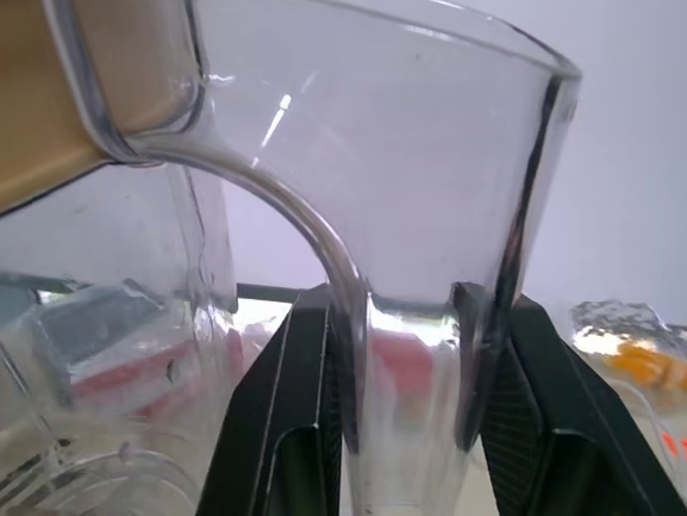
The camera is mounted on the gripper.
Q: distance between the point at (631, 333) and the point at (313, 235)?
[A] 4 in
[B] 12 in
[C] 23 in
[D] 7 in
C
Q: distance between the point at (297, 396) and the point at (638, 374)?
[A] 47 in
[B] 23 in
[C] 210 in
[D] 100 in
B
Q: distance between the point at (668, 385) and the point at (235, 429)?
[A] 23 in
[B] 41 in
A
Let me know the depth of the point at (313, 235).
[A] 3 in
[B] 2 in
A
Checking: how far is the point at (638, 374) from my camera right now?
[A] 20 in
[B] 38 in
A
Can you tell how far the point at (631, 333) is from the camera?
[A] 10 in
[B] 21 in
B
